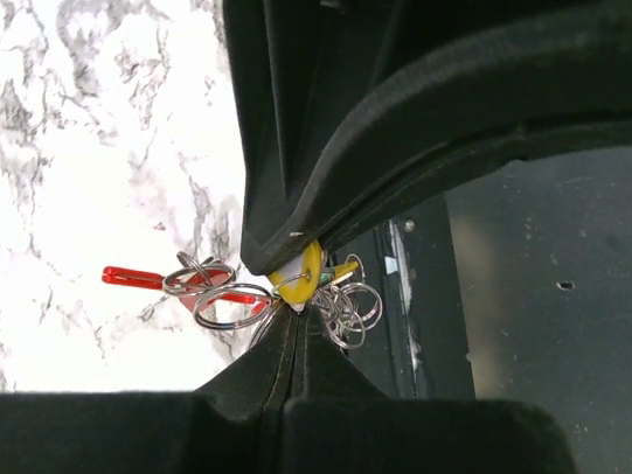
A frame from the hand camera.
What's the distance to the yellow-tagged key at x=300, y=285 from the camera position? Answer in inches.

5 in.

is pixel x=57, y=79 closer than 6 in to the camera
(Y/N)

N.

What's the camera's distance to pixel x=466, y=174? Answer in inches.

4 in.

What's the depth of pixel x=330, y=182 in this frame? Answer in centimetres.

9 cm.

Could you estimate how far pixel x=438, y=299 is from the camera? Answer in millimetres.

432 mm.

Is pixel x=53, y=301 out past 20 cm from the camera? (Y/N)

Y.

